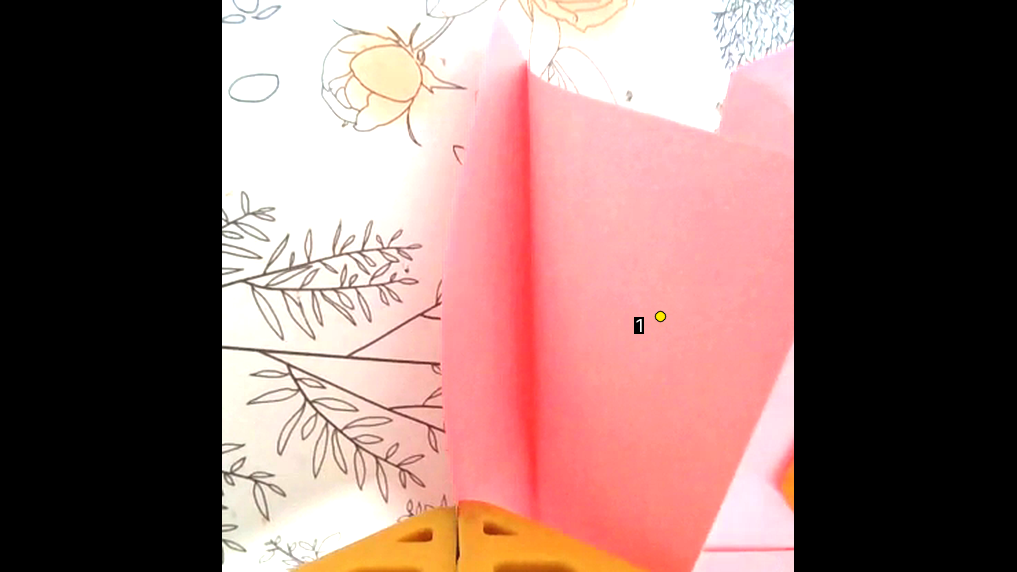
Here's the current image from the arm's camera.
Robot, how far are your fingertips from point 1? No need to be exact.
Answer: 2 inches
